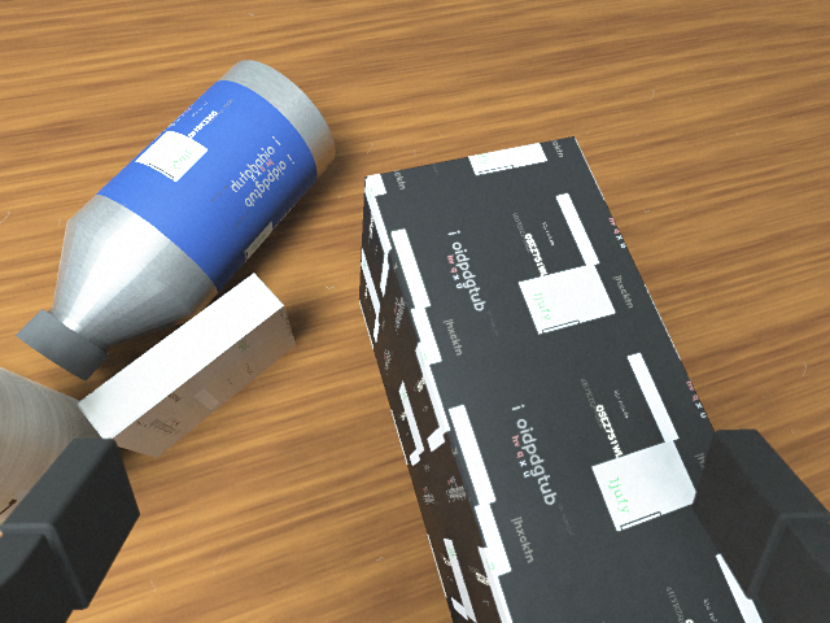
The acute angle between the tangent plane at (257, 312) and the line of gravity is 89 degrees.
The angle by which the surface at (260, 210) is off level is 69 degrees.
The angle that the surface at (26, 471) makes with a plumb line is 0 degrees.
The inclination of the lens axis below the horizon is 68 degrees.
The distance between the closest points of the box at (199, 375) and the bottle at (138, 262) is 0.012 m.
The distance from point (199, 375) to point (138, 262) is 0.048 m.
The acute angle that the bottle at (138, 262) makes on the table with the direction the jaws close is 57 degrees.
